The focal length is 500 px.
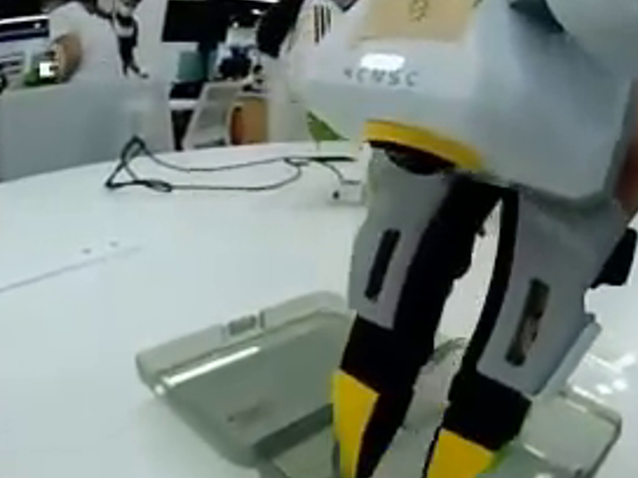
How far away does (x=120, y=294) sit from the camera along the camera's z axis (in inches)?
16.69

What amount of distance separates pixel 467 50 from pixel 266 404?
20.8 cm

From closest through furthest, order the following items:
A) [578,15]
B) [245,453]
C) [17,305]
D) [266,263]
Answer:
[578,15]
[245,453]
[17,305]
[266,263]

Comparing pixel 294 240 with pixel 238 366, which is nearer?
pixel 238 366

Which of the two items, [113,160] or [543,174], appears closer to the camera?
[543,174]

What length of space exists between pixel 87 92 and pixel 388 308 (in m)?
1.150

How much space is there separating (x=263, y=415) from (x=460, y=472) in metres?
0.118

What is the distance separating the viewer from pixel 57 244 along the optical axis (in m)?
0.543

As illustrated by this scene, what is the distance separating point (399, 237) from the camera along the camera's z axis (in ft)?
0.545

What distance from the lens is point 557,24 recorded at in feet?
0.282

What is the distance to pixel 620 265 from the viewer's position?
5.26 inches

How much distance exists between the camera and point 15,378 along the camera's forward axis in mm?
293

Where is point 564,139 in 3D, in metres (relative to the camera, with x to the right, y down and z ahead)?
(0.048, -0.023, 0.092)

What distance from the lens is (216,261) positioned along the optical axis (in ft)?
1.666

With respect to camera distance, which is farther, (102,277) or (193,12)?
(193,12)

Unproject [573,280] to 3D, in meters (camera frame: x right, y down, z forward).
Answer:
(0.070, 0.009, 0.125)

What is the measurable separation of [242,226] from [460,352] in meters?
0.398

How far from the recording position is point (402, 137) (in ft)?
0.325

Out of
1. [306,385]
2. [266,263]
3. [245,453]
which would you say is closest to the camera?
[245,453]

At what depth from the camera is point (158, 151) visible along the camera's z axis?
1.196 meters

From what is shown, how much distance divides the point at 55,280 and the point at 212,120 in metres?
2.650

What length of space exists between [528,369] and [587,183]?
0.060m

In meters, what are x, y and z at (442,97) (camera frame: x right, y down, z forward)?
(0.021, -0.027, 0.086)
